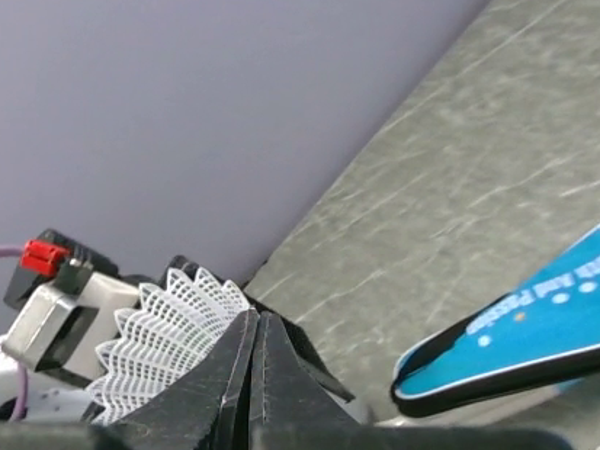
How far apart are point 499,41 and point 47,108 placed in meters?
0.599

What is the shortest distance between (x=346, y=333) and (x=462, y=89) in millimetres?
373

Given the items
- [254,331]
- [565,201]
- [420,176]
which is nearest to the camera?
[254,331]

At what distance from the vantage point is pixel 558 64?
0.714 meters

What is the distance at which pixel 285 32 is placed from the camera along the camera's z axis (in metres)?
0.775

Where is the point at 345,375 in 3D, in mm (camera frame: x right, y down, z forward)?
(53, 177, 665)

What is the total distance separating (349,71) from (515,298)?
0.440 metres

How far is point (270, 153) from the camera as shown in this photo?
2.747ft

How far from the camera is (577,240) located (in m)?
0.575

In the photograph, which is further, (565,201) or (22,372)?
(565,201)

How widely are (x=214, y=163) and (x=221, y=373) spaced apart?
0.721m

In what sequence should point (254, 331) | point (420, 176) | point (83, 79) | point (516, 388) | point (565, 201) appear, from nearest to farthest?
point (254, 331) → point (516, 388) → point (565, 201) → point (83, 79) → point (420, 176)

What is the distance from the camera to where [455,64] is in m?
0.836

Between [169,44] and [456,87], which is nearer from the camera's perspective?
[169,44]

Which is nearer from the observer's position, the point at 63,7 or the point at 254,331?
the point at 254,331

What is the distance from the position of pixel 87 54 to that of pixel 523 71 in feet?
1.769

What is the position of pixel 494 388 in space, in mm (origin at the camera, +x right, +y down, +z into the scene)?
(162, 136, 474)

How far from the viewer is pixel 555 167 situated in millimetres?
638

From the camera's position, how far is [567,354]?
452 millimetres

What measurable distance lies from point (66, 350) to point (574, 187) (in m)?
0.528

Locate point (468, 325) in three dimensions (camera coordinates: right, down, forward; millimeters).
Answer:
(165, 99, 561)

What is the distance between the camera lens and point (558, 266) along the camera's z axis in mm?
543

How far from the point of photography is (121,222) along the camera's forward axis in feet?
2.539
